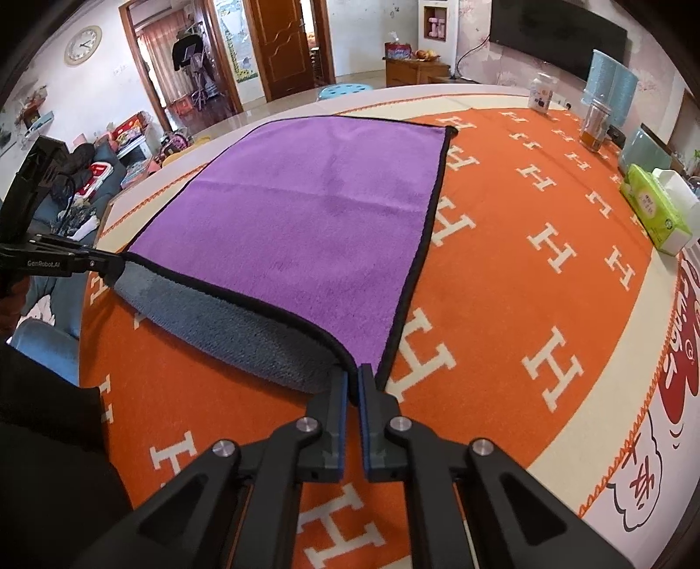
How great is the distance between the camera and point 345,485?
122 millimetres

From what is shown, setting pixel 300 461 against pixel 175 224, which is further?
pixel 175 224

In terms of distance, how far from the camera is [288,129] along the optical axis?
1.017 feet

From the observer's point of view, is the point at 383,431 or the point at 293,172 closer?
the point at 383,431

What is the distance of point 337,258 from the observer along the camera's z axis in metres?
0.191

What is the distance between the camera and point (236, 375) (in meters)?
0.157

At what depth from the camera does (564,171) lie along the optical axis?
254 mm

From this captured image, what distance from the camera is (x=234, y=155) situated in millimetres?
289

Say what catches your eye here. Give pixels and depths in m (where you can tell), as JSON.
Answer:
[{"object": "grey underside", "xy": [228, 320], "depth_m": 0.158}, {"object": "glass jar", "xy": [595, 127]}, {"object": "blue container", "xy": [613, 83]}, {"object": "white bottle", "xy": [540, 94]}, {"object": "towel", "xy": [315, 210], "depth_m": 0.218}, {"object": "green tissue box", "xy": [656, 210]}]

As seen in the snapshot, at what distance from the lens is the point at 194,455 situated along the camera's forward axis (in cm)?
13.1

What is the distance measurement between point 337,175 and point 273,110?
9.384 ft

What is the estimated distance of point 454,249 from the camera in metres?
0.194

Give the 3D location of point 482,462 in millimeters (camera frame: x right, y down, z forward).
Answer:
(34, 42, 54)

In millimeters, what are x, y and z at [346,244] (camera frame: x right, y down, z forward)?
(-3, -43, 197)

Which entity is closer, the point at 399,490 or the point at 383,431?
the point at 383,431

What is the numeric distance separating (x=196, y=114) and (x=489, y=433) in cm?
462.9

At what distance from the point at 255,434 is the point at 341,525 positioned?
0.243 ft

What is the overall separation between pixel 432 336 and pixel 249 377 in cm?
11.8
